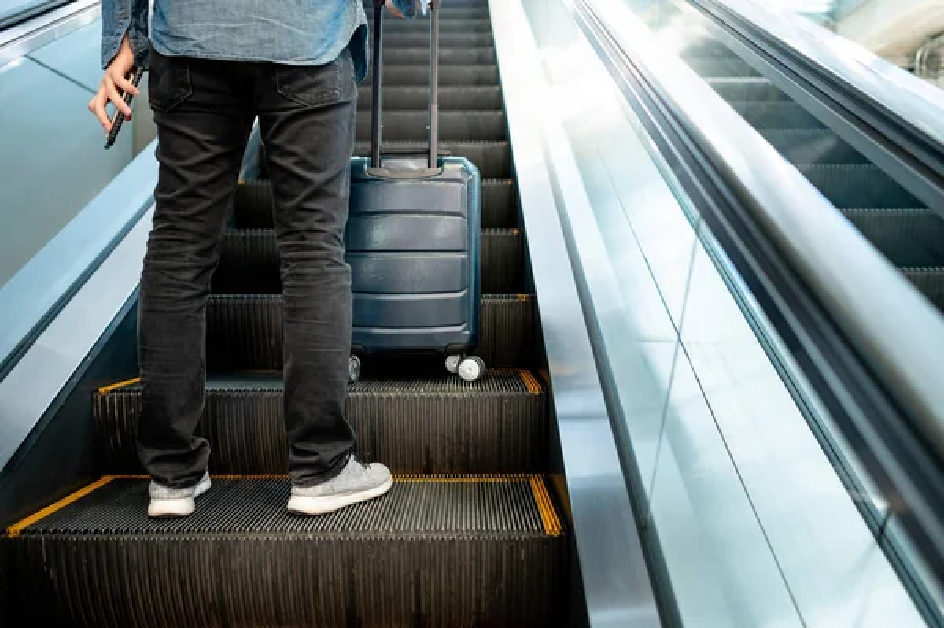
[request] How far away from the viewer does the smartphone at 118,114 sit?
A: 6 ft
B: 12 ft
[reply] A
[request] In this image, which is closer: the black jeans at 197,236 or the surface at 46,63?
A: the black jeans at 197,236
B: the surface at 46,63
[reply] A
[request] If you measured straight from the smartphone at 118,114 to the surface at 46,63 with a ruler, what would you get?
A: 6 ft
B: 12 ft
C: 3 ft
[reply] C
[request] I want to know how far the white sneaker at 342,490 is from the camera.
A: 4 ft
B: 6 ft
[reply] B
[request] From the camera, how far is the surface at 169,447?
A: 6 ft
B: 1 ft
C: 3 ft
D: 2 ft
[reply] A
